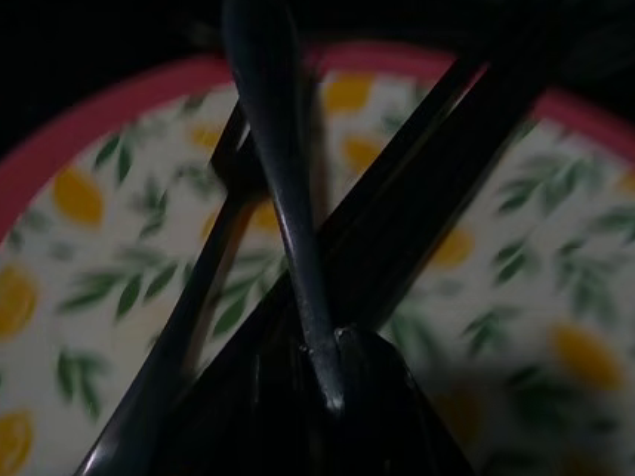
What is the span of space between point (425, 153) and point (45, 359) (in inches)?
4.48

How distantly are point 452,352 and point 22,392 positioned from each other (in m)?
0.098

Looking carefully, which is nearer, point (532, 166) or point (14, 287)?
point (14, 287)

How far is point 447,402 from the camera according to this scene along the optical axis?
0.441 feet

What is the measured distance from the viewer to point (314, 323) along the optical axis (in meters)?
0.114

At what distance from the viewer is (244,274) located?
0.482 feet

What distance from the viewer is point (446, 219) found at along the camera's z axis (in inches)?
6.43

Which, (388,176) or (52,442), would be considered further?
(388,176)

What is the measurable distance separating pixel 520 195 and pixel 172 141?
101 millimetres

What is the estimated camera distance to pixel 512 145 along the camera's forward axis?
0.186 metres

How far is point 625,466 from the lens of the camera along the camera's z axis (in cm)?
12.8

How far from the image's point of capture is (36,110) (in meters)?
0.194

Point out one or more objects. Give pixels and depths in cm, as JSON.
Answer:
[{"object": "slim black utensil handle", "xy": [271, 139], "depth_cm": 14.4}]

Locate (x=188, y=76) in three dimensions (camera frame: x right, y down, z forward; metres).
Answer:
(-0.041, -0.051, 0.189)

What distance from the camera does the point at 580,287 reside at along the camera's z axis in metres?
0.157

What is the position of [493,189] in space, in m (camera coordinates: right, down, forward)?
(0.050, -0.014, 0.177)

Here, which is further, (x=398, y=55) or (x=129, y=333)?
(x=398, y=55)

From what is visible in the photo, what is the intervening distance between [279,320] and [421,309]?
0.129 ft
